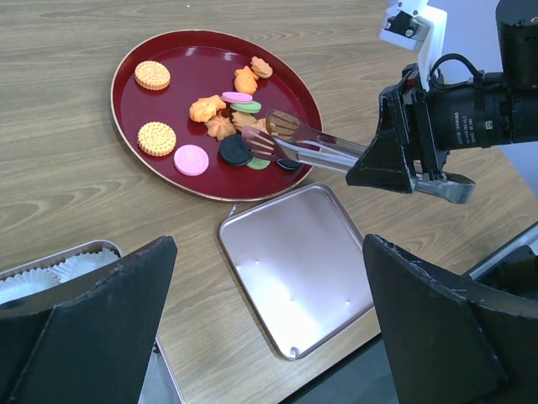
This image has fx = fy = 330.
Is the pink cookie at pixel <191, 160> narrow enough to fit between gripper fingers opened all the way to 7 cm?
yes
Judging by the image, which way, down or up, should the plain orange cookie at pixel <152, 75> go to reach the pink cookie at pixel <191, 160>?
down
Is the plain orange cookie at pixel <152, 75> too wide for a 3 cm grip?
yes
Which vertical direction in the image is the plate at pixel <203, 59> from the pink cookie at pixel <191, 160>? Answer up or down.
up
